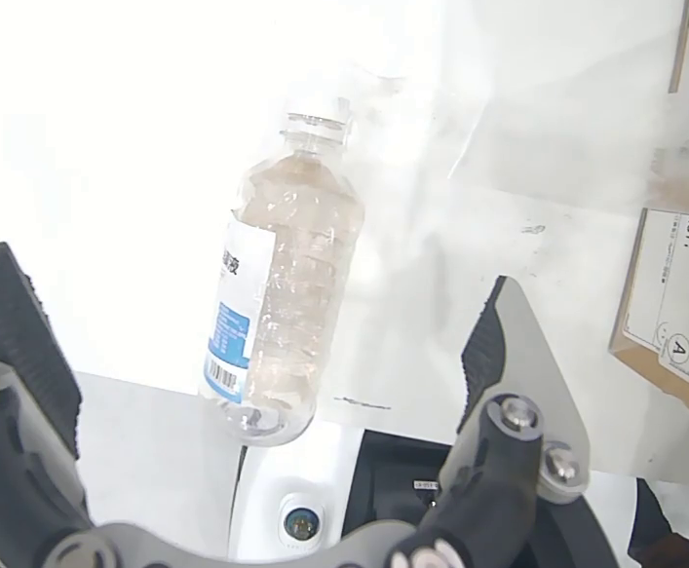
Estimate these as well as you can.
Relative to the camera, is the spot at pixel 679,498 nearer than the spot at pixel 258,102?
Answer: no
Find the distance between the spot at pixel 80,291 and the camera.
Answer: 27.2 cm
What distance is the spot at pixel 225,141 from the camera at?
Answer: 25.4 cm
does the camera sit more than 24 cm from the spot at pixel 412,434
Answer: yes
